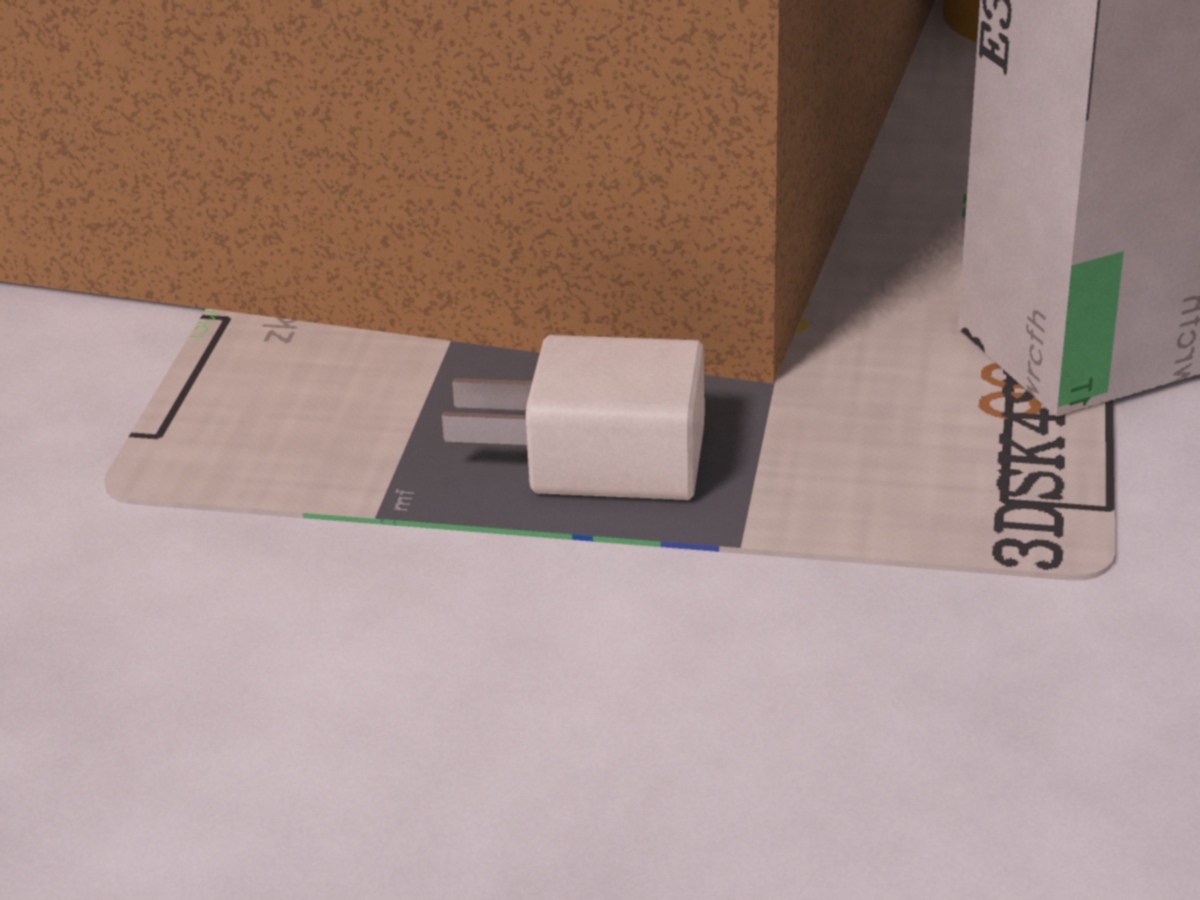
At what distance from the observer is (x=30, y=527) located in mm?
468

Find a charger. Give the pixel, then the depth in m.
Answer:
(597, 416), 0.454 m

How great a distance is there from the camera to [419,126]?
489mm

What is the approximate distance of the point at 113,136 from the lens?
1.686 feet

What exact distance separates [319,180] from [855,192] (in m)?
0.14

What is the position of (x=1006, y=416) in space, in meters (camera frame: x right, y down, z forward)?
(0.086, -0.007, 0.487)

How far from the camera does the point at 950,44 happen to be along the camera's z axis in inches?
25.15

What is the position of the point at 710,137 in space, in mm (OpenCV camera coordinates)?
(23, -64, 471)

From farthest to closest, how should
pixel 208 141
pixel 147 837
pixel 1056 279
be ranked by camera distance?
1. pixel 208 141
2. pixel 1056 279
3. pixel 147 837

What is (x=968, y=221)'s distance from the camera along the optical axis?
498 millimetres

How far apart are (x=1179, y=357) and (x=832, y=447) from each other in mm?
79

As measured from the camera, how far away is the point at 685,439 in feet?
1.49

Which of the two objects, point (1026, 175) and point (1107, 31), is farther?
point (1026, 175)

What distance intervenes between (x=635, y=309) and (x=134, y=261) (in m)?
0.12

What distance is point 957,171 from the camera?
578mm

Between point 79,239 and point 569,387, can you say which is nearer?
point 569,387

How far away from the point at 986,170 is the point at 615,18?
87mm

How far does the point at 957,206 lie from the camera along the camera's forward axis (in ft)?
1.85
